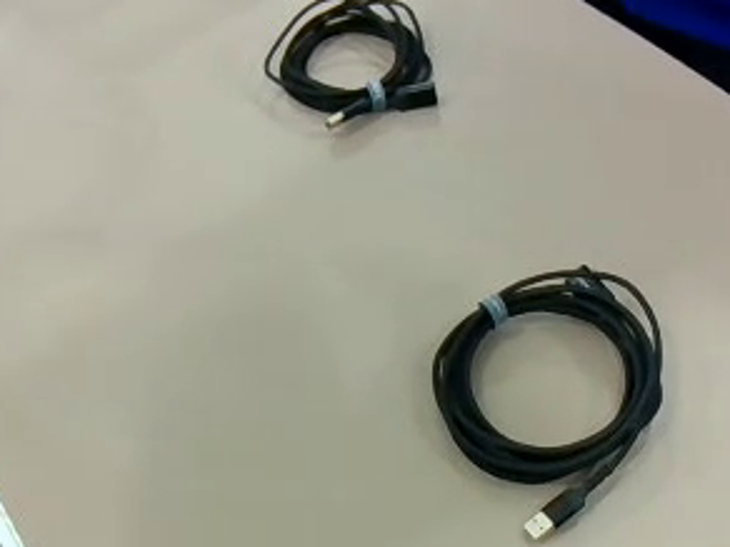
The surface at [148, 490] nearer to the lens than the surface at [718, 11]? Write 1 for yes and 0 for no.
1
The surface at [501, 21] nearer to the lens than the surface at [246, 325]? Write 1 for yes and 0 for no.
0
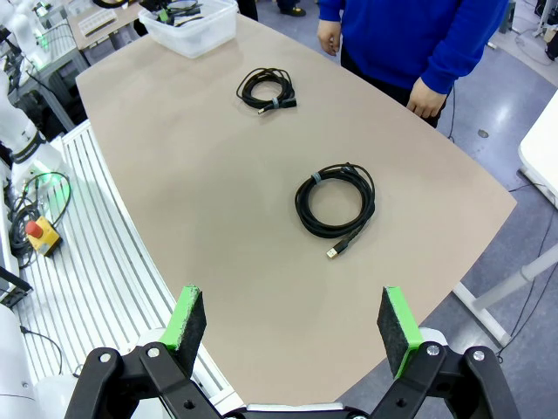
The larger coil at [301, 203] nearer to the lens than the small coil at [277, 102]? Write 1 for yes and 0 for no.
1
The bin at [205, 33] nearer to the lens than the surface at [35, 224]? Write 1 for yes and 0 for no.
0
